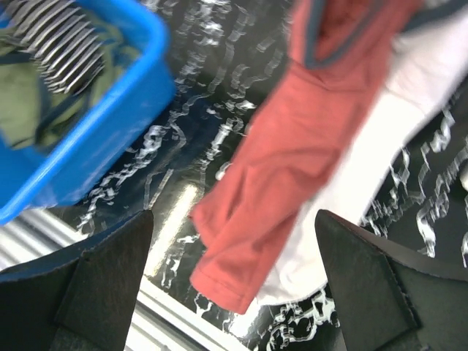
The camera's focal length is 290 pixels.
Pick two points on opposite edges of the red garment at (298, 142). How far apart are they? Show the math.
True size: about 12.0 cm
Endpoints: (254, 120), (336, 161)
Apparent size = sqrt((336 - 254)^2 + (161 - 120)^2) = 92 px
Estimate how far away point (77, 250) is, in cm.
9.1
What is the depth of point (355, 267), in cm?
10.0
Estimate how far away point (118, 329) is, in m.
0.105
